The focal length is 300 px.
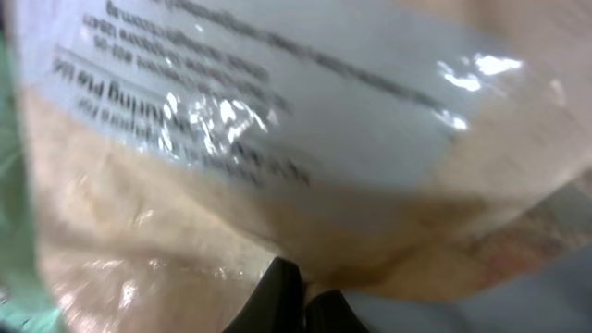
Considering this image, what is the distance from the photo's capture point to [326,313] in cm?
6.1

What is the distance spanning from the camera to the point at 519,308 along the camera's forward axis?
102mm

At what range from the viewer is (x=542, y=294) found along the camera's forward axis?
10.1 centimetres

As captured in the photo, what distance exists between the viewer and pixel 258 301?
6.6cm
